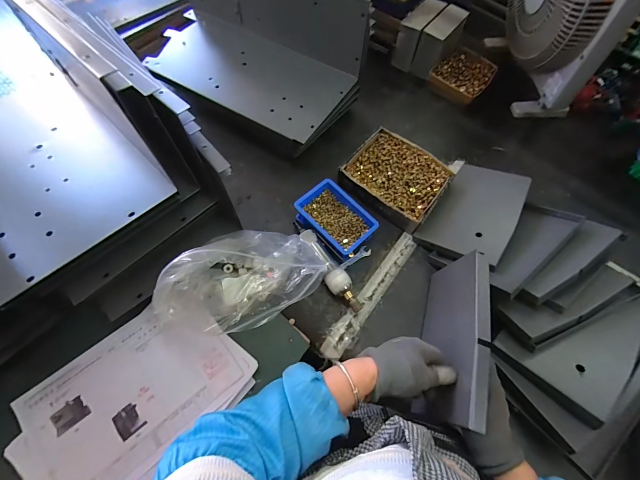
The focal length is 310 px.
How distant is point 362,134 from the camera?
2.572 ft

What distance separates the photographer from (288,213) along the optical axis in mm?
658

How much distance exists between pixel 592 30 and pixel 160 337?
1.13 metres

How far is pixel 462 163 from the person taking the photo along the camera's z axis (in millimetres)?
772

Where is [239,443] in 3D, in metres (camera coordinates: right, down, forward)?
(-0.073, 0.186, 0.289)

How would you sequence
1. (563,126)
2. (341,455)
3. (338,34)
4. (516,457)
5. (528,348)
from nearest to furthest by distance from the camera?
1. (341,455)
2. (516,457)
3. (528,348)
4. (338,34)
5. (563,126)

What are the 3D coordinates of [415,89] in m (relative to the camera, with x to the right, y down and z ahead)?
(0.285, -0.446, 0.885)

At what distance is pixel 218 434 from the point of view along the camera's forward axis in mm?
295

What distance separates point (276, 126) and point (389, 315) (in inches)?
17.99

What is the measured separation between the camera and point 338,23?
2.232ft

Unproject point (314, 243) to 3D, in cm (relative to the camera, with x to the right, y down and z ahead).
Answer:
(-0.9, 0.7, 59.2)

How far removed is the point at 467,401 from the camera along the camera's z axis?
377 mm

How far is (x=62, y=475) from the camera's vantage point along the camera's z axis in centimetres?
45.3

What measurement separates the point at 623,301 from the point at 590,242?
124 millimetres

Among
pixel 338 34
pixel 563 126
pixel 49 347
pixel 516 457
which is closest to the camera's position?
pixel 516 457

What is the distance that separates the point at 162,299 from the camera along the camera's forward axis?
0.42 meters

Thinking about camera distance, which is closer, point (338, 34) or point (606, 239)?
point (606, 239)

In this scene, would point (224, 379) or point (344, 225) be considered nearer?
point (224, 379)

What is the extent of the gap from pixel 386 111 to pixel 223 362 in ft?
2.41

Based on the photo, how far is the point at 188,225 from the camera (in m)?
0.51

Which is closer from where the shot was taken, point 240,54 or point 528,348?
point 528,348

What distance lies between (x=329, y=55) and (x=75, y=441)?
89.6 centimetres

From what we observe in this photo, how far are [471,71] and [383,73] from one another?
0.899 ft
